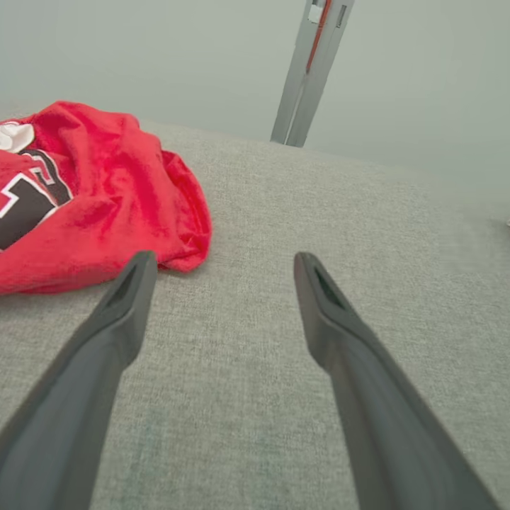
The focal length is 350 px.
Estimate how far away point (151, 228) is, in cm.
21.2
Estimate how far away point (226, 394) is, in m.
0.162
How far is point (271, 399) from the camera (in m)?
0.163
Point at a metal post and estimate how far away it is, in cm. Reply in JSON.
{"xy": [305, 78], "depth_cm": 66.1}
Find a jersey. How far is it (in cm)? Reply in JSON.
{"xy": [79, 205], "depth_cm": 19.0}
